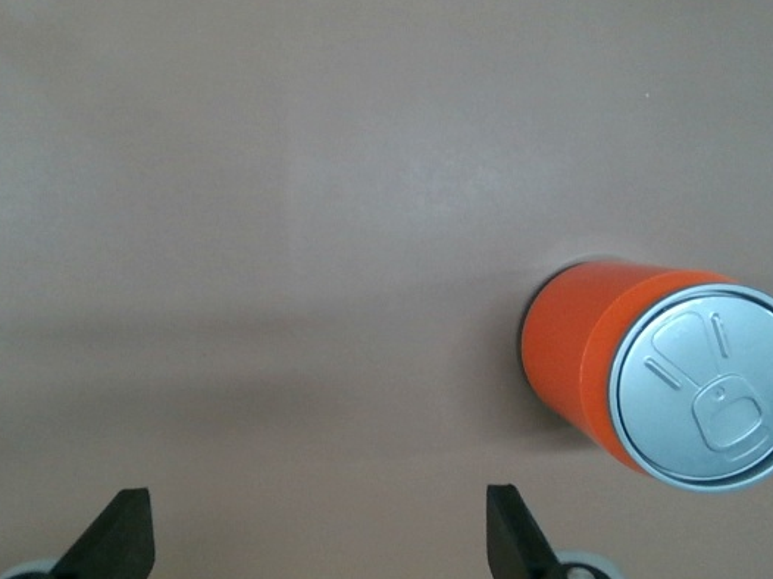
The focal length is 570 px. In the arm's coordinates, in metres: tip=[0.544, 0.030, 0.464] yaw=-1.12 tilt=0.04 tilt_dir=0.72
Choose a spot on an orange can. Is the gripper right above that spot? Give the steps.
Orange can: pixel (688, 372)
Going straight down, the gripper lands at: (348, 308)
Offset right in the picture ≈ 0.263 m
Offset up in the picture ≈ -0.030 m
Picture right, in the arm's axes = (cos(yaw), sin(yaw)) = (cos(-1.12), sin(-1.12)) = (0.436, -0.900)
Picture up, in the arm's axes = (-sin(yaw), cos(yaw)) = (0.900, 0.436)
Move = offset right × picture right + offset up × picture up = 0.263 × (0.436, -0.900) + (-0.030) × (0.900, 0.436) = (0.088, -0.250) m
Goal = tip + move = (0.544, 0.030) + (0.088, -0.250) = (0.632, -0.220) m
Length of the move = √(0.088² + (-0.250)²) = 0.265 m
Lined up (within 0.02 m)? 0.265 ≥ 0.02, so no
